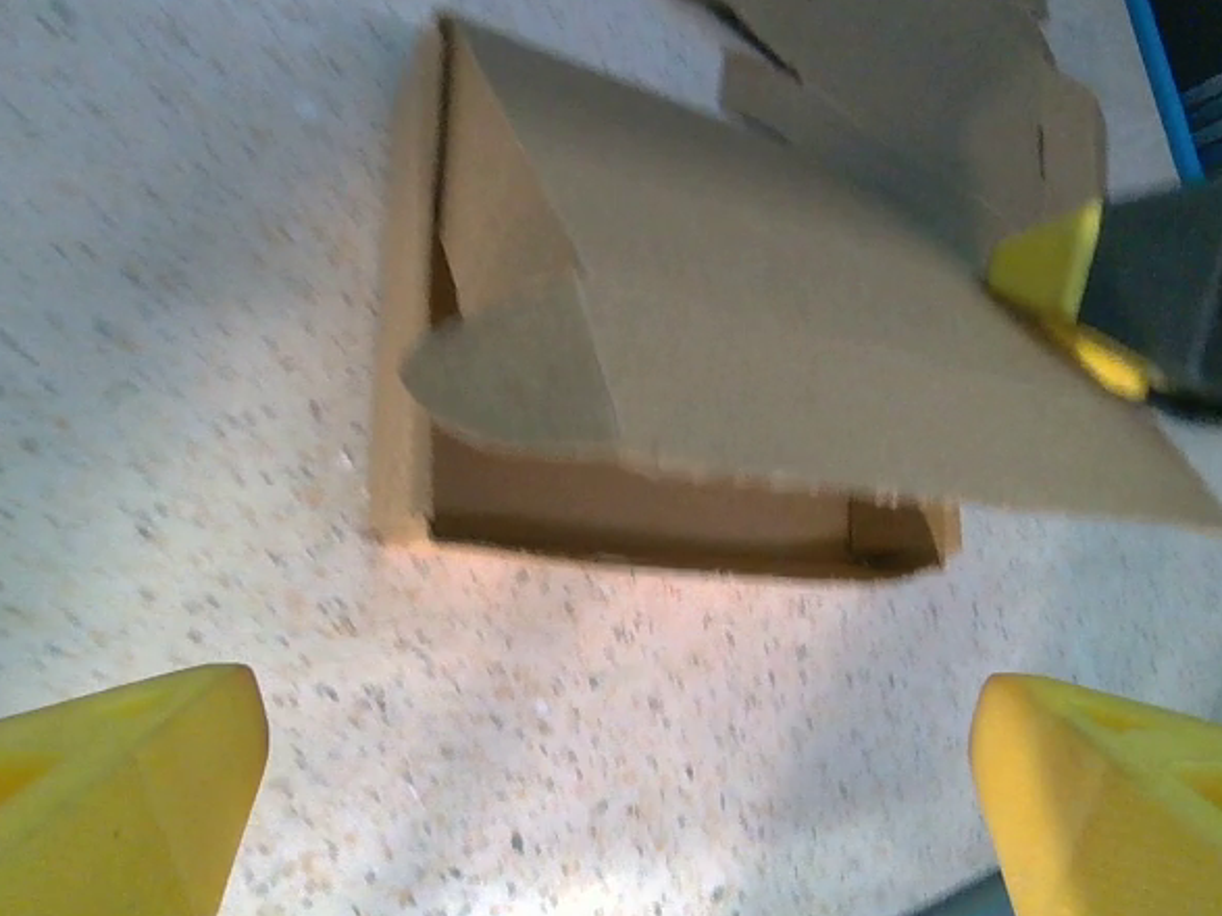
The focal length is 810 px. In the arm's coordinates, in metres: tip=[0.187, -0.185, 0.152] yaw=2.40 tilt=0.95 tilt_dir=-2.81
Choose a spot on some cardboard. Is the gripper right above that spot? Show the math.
Cardboard: at (669, 346)
Going straight down, the gripper lands at: (313, 696)
Gap right in the image ≈ 0.030 m
Gap up in the image ≈ 0.063 m
Image right, in the arm's axes = (cos(yaw), sin(yaw)) = (cos(2.40), sin(2.40)) = (-0.737, 0.675)
Image up, in the arm's axes = (-sin(yaw), cos(yaw)) = (-0.675, -0.737)
Move = gap right · image right + gap up · image up = 0.030 · (-0.737, 0.675) + 0.063 · (-0.675, -0.737) = (-0.065, -0.026) m
New position = tip + move = (0.187, -0.185) + (-0.065, -0.026) = (0.122, -0.211) m
Distance to move = √((-0.065)² + (-0.026)²) = 0.070 m
Lined up (within 0.02 m)? 0.070 ≥ 0.02, so no
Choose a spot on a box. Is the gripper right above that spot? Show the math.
Box: at (912, 75)
Going straight down, the gripper lands at: (313, 696)
Gap right in the image ≈ 0.268 m
Gap up in the image ≈ 0.310 m
Image right, in the arm's axes = (cos(yaw), sin(yaw)) = (cos(2.40), sin(2.40)) = (-0.737, 0.675)
Image up, in the arm's axes = (-sin(yaw), cos(yaw)) = (-0.675, -0.737)
Move = gap right · image right + gap up · image up = 0.268 · (-0.737, 0.675) + 0.310 · (-0.675, -0.737) = (-0.407, -0.048) m
New position = tip + move = (0.187, -0.185) + (-0.407, -0.048) = (-0.220, -0.233) m
Distance to move = √((-0.407)² + (-0.048)²) = 0.410 m
Lined up (within 0.02 m)? 0.410 ≥ 0.02, so no
